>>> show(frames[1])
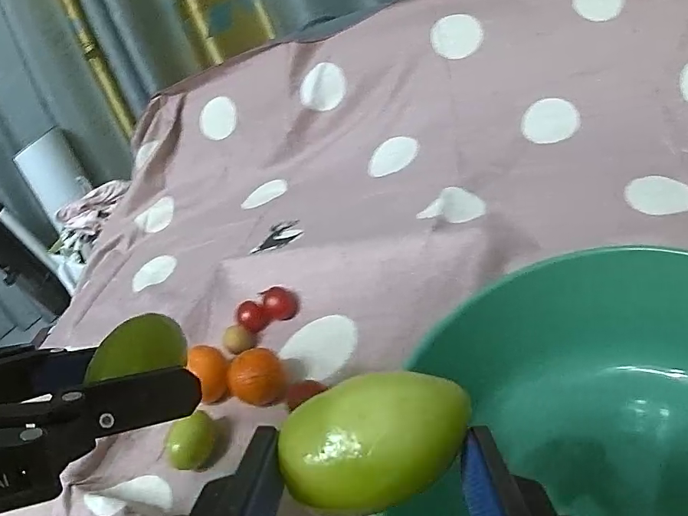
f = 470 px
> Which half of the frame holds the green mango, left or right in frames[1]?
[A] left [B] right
A
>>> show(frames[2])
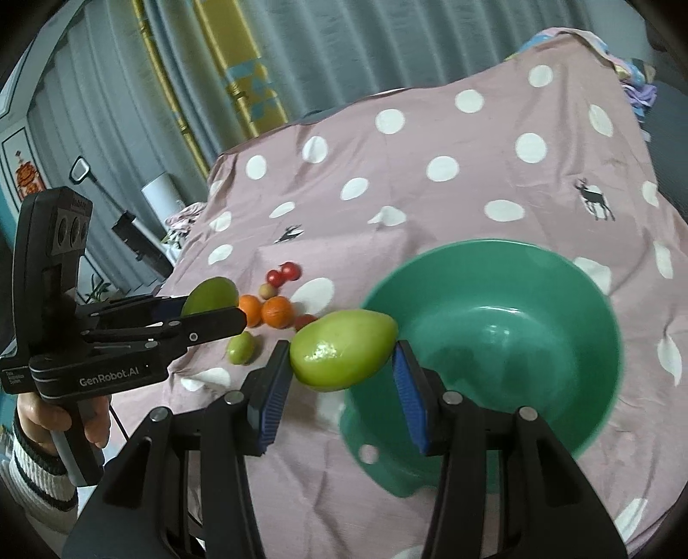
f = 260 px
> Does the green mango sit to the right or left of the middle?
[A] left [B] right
A
